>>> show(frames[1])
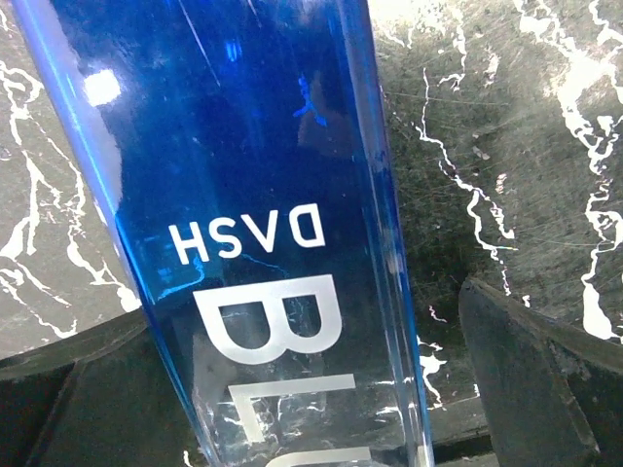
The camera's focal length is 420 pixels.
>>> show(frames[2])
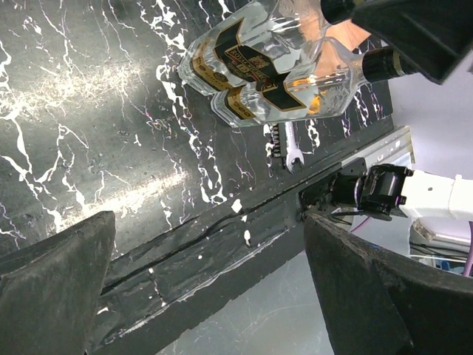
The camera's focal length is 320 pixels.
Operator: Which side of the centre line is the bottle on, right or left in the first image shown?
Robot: left
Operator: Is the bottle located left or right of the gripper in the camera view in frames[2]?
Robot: right
